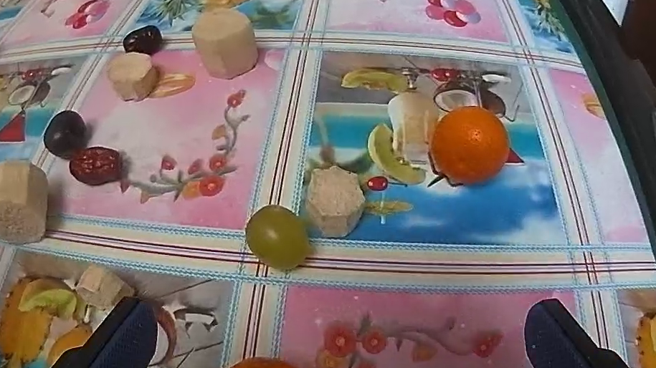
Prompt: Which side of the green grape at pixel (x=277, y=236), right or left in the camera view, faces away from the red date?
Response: right

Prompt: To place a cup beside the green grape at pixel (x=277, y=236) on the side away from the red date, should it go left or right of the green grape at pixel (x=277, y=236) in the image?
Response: right

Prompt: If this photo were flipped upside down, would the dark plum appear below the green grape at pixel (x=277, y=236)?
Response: yes

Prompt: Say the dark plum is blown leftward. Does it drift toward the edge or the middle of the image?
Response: the edge

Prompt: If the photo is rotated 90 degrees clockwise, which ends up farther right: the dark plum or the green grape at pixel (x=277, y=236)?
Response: the dark plum

